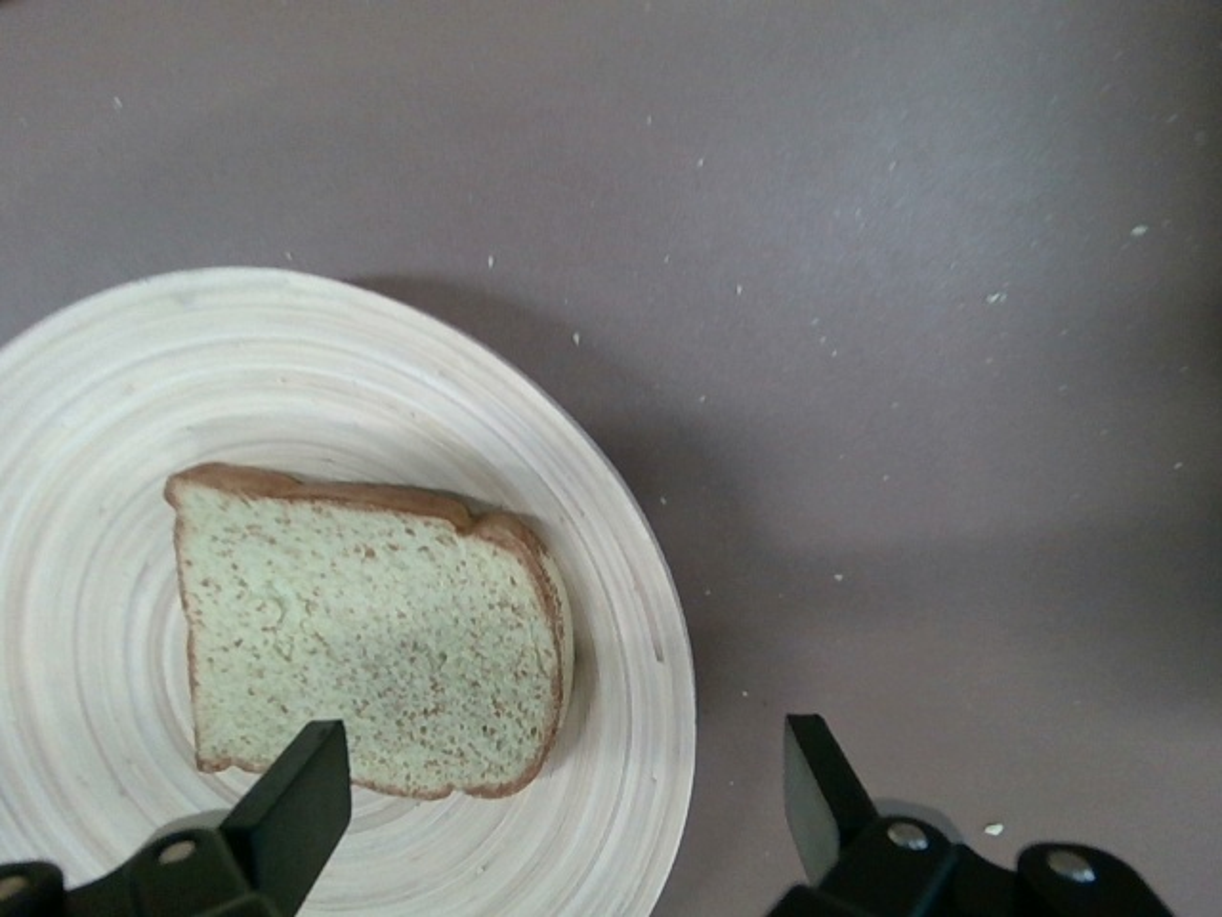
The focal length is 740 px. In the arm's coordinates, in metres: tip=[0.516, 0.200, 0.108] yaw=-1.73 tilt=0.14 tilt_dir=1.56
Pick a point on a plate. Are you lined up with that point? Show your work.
Plate: at (611, 553)
Going straight down, the gripper lands at: (614, 611)
Error right in the image: about 0.000 m
Error up in the image: about 0.020 m
Image right, in the arm's axes = (cos(yaw), sin(yaw)) = (cos(-1.73), sin(-1.73)) = (-0.159, -0.987)
Image up, in the arm's axes = (-sin(yaw), cos(yaw)) = (0.987, -0.159)
Move = error right * image right + error up * image up = 0.000 * (-0.159, -0.987) + 0.020 * (0.987, -0.159) = (0.020, -0.003) m
New position = tip + move = (0.516, 0.200) + (0.020, -0.003) = (0.536, 0.197) m
Distance to move = sqrt(0.020^2 + (-0.003)^2) = 0.02022 m
Lined up (within 0.02 m)? 0.02022 >= 0.02, so no
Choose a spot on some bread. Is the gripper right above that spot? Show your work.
Bread: at (363, 639)
Going straight down, the gripper lands at: (614, 611)
Error right in the image: about -0.088 m
Error up in the image: about -0.013 m
Image right, in the arm's axes = (cos(yaw), sin(yaw)) = (cos(-1.73), sin(-1.73)) = (-0.159, -0.987)
Image up, in the arm's axes = (-sin(yaw), cos(yaw)) = (0.987, -0.159)
Move = error right * image right + error up * image up = -0.088 * (-0.159, -0.987) + (-0.013) * (0.987, -0.159) = (0.001, 0.089) m
New position = tip + move = (0.516, 0.200) + (0.001, 0.089) = (0.517, 0.289) m
Distance to move = sqrt(0.001^2 + 0.089^2) = 0.089 m
Lined up (within 0.02 m)? 0.089 >= 0.02, so no
